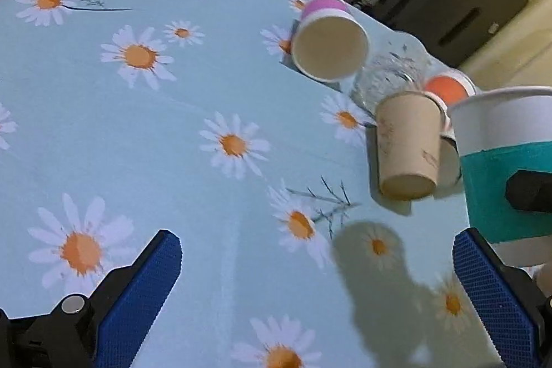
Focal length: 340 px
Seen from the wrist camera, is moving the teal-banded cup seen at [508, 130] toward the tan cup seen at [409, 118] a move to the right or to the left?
Left.
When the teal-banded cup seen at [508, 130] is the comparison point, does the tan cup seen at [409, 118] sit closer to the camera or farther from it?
Farther.
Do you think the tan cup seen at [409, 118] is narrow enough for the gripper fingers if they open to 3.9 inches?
Yes.
